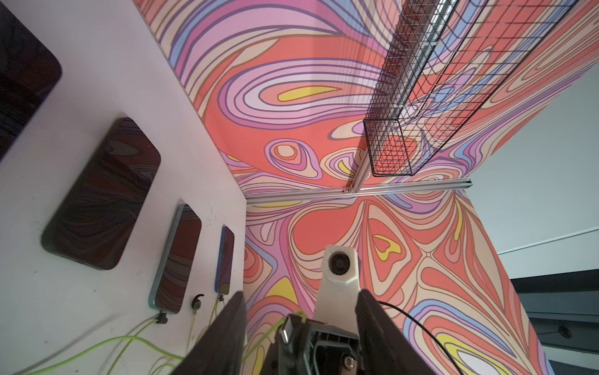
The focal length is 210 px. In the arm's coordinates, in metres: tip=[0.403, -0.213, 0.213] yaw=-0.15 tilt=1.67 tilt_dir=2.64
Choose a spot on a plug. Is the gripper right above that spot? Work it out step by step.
Plug: at (285, 332)
Where the gripper would land: left of the picture
Offset right in the picture: about 0.004 m
Offset up in the picture: about 0.032 m
Picture right, in the arm's axes = (cos(yaw), sin(yaw)) = (cos(-0.15), sin(-0.15)) = (0.989, -0.149)
Picture up, in the arm's axes = (-sin(yaw), cos(yaw)) = (0.149, 0.989)
Move = offset right * picture right + offset up * picture up = 0.004 * (0.989, -0.149) + 0.032 * (0.149, 0.989) = (0.009, 0.031) m
Target = tip + move = (0.403, -0.213) + (0.009, 0.031) = (0.412, -0.182) m
Length of the move = sqrt(0.009^2 + 0.031^2) = 0.032 m
Lined up (within 0.02 m)? 0.032 >= 0.02, so no
